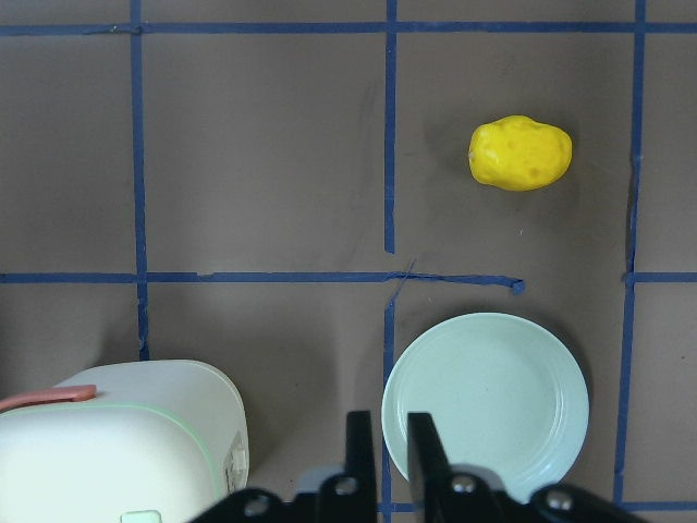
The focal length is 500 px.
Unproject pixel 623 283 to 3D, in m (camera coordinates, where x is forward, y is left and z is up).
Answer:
(0.473, -0.252, -0.024)

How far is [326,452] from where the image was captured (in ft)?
1.633

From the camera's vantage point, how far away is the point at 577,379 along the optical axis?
473mm

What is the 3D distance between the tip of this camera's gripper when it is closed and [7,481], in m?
0.287

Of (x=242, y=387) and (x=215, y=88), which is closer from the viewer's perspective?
(x=215, y=88)

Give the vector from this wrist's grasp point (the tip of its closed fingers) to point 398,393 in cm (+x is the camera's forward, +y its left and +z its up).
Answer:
(30.3, -2.9, -6.5)

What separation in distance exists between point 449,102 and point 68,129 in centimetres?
34.9

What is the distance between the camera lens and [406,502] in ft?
1.631

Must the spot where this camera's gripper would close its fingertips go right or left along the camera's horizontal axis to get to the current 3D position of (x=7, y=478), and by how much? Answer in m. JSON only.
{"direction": "left", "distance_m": 0.229}

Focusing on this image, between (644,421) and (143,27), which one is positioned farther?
(644,421)

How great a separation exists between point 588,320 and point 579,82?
0.220m

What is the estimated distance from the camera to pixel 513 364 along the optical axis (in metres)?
0.474

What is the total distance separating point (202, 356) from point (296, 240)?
5.73 inches

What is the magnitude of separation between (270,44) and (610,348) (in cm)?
42.4

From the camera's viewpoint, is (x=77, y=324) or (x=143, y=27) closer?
(x=143, y=27)

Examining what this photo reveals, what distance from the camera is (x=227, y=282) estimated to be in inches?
18.76

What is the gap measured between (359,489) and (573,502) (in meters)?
0.045

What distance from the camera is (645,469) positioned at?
49.4cm

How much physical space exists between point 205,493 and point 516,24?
17.70 inches

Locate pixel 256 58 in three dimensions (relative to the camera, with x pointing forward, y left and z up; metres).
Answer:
(0.452, 0.089, 0.180)

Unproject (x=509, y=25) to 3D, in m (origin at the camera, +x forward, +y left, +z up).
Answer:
(0.447, -0.137, 0.207)

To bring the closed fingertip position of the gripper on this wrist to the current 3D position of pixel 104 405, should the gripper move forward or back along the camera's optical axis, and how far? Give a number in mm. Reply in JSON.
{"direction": "forward", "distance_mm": 166}

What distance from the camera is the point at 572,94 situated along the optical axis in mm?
454

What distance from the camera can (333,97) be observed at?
45.6cm

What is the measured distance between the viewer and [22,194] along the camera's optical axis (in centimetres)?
46.8
